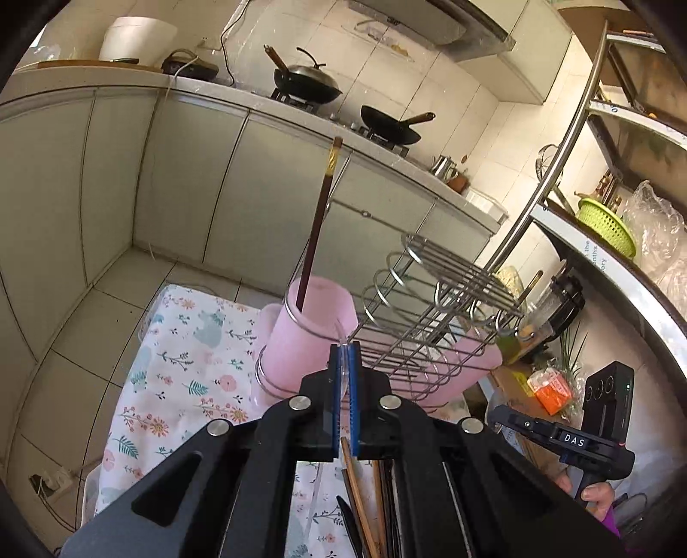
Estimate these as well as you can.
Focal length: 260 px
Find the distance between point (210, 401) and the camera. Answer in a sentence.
The camera's distance to point (210, 401) comes out to 10 inches.

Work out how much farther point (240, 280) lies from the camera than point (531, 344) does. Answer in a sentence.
In this image, point (240, 280) is behind point (531, 344) by roughly 22 inches.

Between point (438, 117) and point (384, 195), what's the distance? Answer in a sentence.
The vector from point (438, 117) to point (384, 195) has a length of 32 inches.

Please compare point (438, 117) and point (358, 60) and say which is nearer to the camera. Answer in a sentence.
Of point (438, 117) and point (358, 60), the one in front from the camera's view is point (358, 60).

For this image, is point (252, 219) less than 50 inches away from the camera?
Yes

